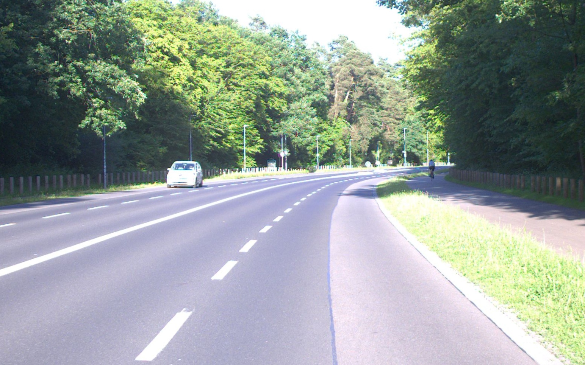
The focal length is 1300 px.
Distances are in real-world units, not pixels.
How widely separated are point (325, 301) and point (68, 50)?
53.4 meters

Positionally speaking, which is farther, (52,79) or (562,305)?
(52,79)

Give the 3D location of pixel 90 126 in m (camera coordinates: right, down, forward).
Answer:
(-11.10, -3.07, 71.44)

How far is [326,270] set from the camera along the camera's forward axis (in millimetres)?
17774

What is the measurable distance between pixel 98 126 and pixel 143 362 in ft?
206

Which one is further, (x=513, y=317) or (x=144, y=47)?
(x=144, y=47)

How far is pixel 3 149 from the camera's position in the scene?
6929cm

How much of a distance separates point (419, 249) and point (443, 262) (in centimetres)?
265

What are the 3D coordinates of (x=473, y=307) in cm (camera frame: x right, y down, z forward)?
(188, 129, 1347)

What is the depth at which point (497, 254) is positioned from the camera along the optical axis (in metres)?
19.7

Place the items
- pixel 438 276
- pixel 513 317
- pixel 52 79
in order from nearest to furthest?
pixel 513 317
pixel 438 276
pixel 52 79

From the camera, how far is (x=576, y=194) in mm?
44254

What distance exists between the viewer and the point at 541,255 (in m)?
18.8

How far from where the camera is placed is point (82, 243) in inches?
902

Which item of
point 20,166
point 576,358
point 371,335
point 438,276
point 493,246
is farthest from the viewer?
point 20,166

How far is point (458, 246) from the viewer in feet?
72.7

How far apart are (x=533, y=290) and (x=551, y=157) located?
42.2 meters

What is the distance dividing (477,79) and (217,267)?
162 feet

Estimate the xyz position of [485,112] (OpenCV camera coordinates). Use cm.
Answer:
(1152, -411, 7711)

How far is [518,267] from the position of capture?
57.7 ft

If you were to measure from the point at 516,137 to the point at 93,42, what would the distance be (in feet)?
76.8

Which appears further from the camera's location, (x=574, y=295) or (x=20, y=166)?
(x=20, y=166)

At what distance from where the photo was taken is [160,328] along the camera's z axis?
11.5 m
